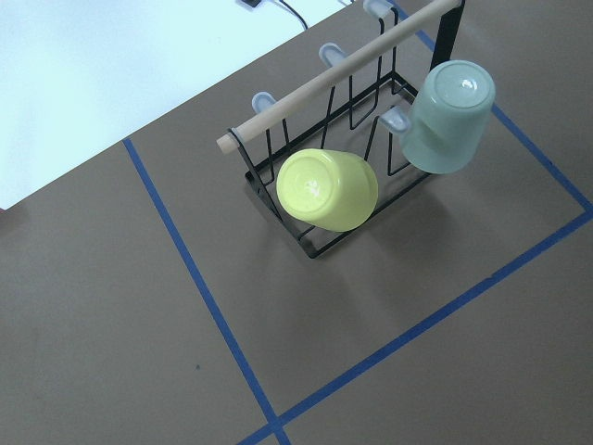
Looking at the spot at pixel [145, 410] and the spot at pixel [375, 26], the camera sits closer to the spot at pixel [145, 410].
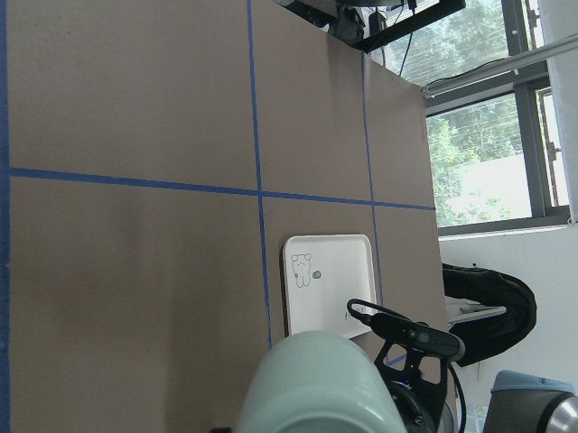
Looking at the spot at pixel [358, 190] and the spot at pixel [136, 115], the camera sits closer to the spot at pixel [136, 115].
